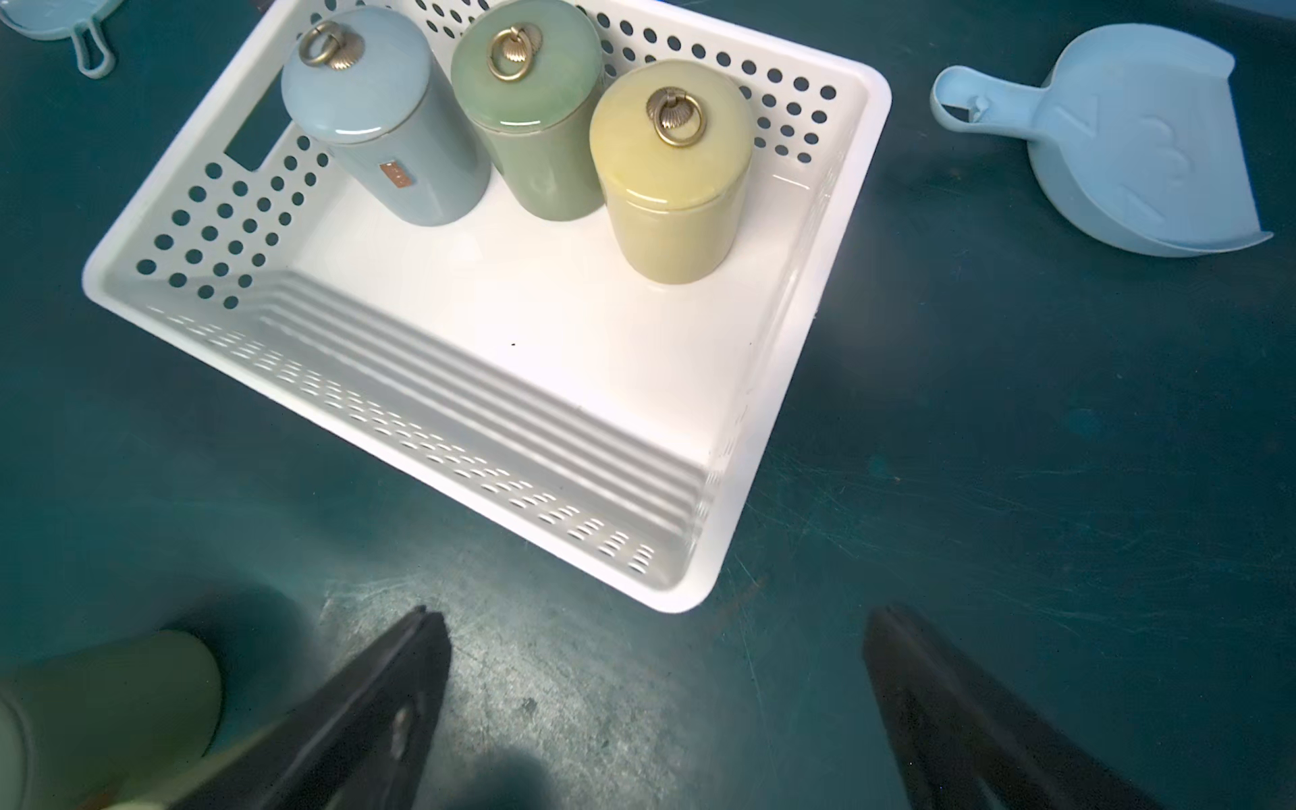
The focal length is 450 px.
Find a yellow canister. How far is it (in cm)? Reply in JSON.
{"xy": [672, 130], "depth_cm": 21.2}
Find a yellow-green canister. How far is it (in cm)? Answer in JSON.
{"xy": [528, 57], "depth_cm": 22.5}
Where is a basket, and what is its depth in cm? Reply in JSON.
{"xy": [569, 392], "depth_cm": 28.5}
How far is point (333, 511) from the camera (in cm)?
27.8
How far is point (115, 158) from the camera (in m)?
0.34
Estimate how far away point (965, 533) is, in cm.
25.3
